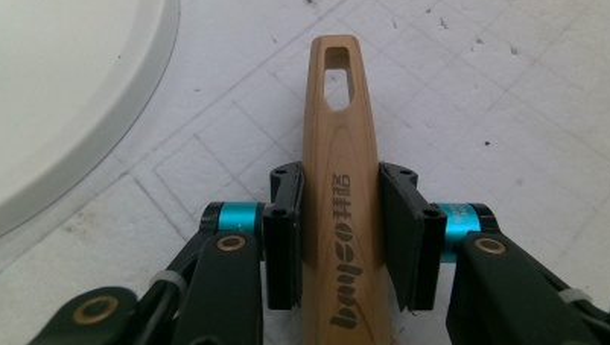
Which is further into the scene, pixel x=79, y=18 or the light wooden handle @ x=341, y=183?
pixel x=79, y=18
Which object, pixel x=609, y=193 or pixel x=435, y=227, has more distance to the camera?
pixel x=609, y=193
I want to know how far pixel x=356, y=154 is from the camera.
3.3 in
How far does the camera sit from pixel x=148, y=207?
4.6 in
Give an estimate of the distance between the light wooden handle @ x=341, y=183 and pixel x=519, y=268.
1.6 in
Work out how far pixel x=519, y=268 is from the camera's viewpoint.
2.4 in
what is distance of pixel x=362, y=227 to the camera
3.0 in
